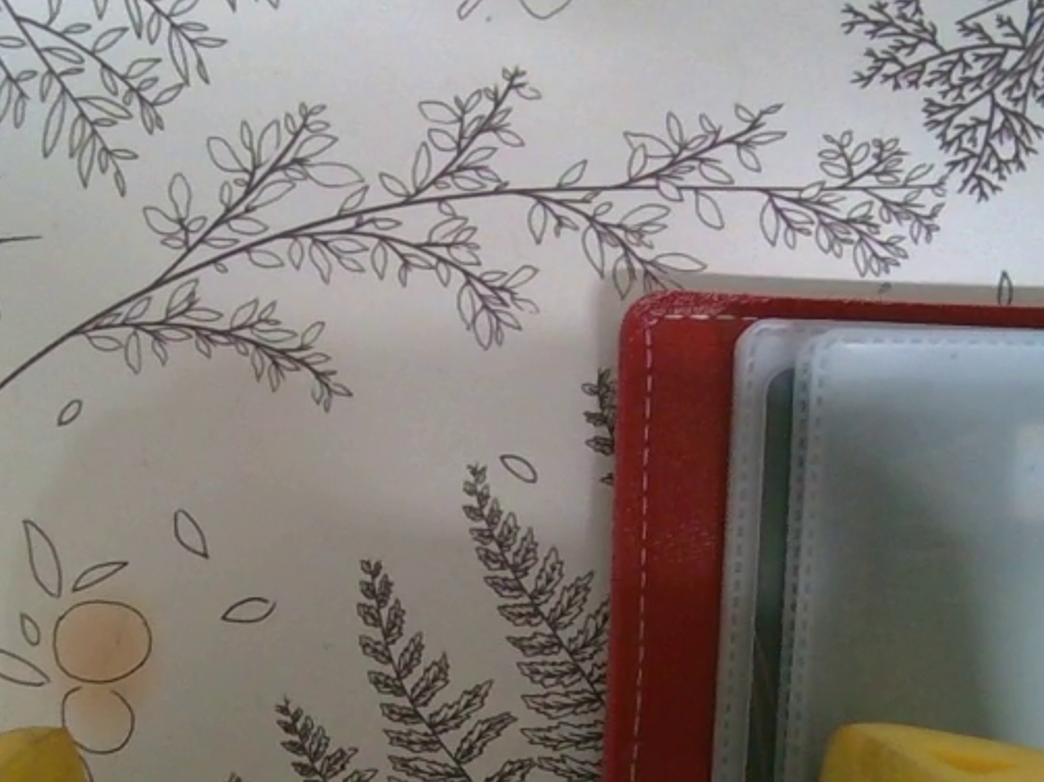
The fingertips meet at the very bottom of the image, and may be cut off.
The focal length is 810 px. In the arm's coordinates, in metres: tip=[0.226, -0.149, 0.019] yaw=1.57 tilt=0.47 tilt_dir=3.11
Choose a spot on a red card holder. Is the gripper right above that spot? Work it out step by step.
Red card holder: at (679, 337)
Spot straight below the gripper: (481, 734)
Gap right in the image ≈ 0.024 m
Gap up in the image ≈ 0.049 m
Image right, in the arm's axes = (cos(yaw), sin(yaw)) = (cos(1.57), sin(1.57)) = (0.001, 1.000)
Image up, in the arm's axes = (-sin(yaw), cos(yaw)) = (-1.000, 0.001)
Move = gap right × image right + gap up × image up = 0.024 × (0.001, 1.000) + 0.049 × (-1.000, 0.001) = (-0.049, 0.024) m
Target = tip + move = (0.226, -0.149) + (-0.049, 0.024) = (0.177, -0.125) m
Distance to move = √((-0.049)² + 0.024²) = 0.055 m
Lined up (within 0.02 m)? 0.055 ≥ 0.02, so no
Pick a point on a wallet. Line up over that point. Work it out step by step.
Wallet: at (868, 505)
Spot straight below the gripper: (481, 734)
Gap right in the image ≈ 0.044 m
Gap up in the image ≈ 0.029 m
Image right, in the arm's axes = (cos(yaw), sin(yaw)) = (cos(1.57), sin(1.57)) = (0.001, 1.000)
Image up, in the arm's axes = (-sin(yaw), cos(yaw)) = (-1.000, 0.001)
Move = gap right × image right + gap up × image up = 0.044 × (0.001, 1.000) + 0.029 × (-1.000, 0.001) = (-0.029, 0.044) m
Target = tip + move = (0.226, -0.149) + (-0.029, 0.044) = (0.197, -0.105) m
Distance to move = √((-0.029)² + 0.044²) = 0.053 m
Lined up to begin with (within 0.02 m)? 0.053 ≥ 0.02, so no
